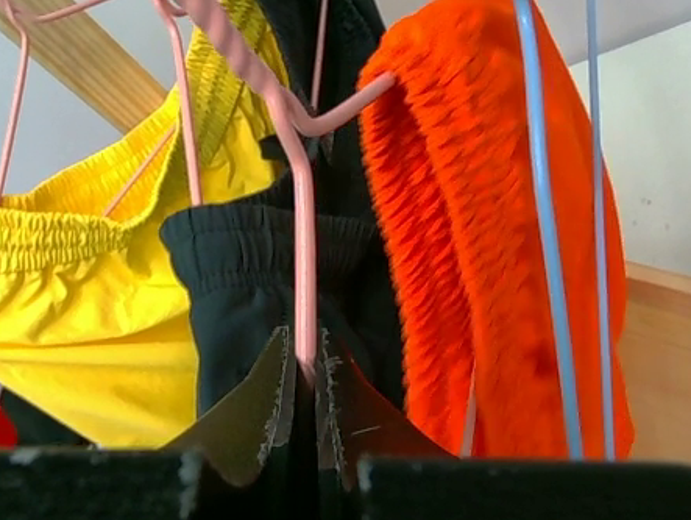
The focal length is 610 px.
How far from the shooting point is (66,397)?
417 mm

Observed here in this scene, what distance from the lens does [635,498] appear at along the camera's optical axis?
0.032 metres

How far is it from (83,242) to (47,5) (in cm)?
16.2

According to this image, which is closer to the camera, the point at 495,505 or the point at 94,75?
the point at 495,505

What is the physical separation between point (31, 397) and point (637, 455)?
0.493m

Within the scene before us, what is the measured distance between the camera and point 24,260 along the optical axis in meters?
0.376

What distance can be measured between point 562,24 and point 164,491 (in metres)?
0.785

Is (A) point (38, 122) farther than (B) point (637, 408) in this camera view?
Yes

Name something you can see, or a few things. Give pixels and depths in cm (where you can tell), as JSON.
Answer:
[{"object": "orange shorts", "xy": [489, 200]}, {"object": "yellow shorts", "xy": [83, 309], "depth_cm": 41.4}, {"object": "pink hanger wire", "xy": [304, 231]}]

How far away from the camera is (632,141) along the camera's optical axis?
0.715 meters

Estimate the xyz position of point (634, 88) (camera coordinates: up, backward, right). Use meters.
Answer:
(0.205, -0.755, 0.345)

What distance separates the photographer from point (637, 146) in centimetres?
70.7

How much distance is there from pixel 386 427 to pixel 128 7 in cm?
71.5

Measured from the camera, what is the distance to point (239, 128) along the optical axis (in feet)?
1.459

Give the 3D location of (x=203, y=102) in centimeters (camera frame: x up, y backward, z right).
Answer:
(10.9, -42.2, -9.9)

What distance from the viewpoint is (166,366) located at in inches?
17.54

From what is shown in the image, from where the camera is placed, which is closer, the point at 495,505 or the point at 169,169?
the point at 495,505

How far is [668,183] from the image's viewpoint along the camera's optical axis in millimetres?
662
